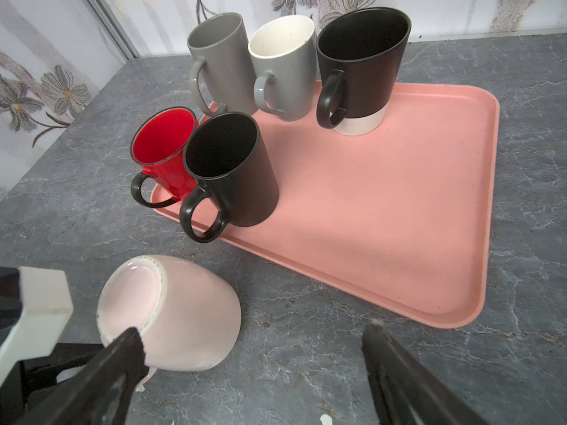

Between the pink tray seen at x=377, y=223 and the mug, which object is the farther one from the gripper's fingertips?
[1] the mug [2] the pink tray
[1] the mug
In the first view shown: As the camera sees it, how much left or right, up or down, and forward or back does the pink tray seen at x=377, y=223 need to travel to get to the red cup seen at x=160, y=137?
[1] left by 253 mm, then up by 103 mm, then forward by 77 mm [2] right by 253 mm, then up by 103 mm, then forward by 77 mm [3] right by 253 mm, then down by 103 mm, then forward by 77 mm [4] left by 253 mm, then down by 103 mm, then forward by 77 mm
[1] left by 253 mm, then up by 103 mm, then forward by 77 mm
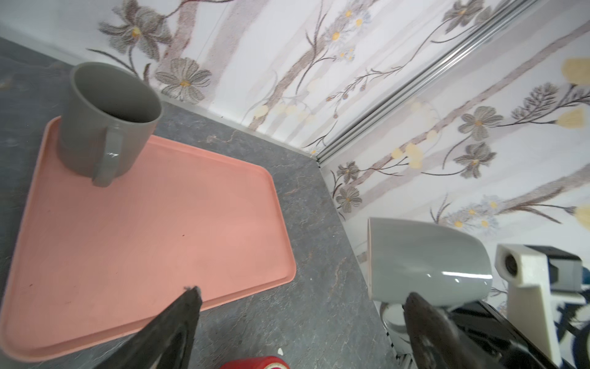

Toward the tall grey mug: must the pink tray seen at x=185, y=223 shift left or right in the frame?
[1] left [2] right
[1] left
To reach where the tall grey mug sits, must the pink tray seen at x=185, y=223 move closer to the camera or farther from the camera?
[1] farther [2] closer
[2] closer
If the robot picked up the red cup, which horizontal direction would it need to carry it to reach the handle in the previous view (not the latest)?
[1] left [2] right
[2] right
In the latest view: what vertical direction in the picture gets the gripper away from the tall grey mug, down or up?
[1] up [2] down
[2] down
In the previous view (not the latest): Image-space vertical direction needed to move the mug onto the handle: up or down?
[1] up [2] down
[2] down
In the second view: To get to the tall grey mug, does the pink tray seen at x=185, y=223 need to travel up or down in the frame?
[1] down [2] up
[2] up
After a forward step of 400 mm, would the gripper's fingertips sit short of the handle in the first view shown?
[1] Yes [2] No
[2] No
